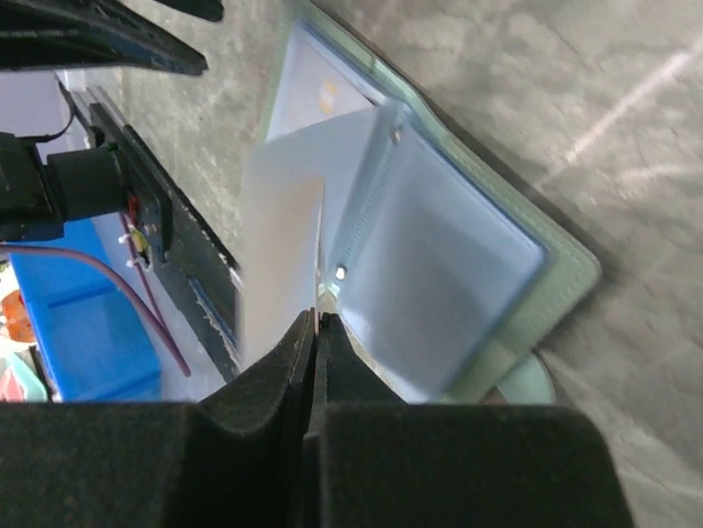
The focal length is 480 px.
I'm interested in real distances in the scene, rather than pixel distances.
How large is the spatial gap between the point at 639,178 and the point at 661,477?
0.263 ft

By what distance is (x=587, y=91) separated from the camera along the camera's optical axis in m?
0.117

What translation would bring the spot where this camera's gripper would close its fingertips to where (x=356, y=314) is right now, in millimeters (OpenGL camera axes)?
(12, -3, -54)

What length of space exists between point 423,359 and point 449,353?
0.049 ft

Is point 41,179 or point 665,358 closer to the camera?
point 665,358

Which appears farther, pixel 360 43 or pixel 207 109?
pixel 207 109

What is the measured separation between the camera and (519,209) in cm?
12.8

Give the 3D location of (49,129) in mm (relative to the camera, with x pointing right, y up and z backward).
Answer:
(-431, 192, -662)

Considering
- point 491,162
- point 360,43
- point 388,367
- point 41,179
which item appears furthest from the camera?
point 41,179

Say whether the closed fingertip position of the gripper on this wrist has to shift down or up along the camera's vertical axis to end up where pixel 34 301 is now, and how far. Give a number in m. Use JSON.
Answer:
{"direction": "down", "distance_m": 0.030}

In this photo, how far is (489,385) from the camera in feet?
0.535

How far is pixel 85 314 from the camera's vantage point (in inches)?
23.86

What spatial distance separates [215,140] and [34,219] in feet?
0.663

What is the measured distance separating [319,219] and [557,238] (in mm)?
81

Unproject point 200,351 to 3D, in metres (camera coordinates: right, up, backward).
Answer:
(-0.137, -0.079, -0.428)

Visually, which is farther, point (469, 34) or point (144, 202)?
point (144, 202)

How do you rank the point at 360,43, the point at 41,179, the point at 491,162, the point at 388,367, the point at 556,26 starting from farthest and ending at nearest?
the point at 41,179 → the point at 388,367 → the point at 360,43 → the point at 491,162 → the point at 556,26

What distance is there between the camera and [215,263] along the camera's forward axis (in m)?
0.346

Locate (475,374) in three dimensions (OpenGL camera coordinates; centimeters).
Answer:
(4.2, -3.8, -16.4)

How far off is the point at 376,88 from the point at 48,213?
1.146ft

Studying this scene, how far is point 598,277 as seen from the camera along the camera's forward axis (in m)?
0.126

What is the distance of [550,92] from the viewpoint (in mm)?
123

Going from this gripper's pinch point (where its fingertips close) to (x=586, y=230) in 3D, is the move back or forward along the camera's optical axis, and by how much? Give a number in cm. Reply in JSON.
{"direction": "back", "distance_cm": 2.3}

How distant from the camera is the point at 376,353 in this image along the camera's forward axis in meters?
0.199

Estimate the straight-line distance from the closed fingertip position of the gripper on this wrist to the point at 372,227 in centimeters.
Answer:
4.6

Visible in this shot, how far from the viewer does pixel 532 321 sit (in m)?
0.140

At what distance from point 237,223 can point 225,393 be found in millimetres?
227
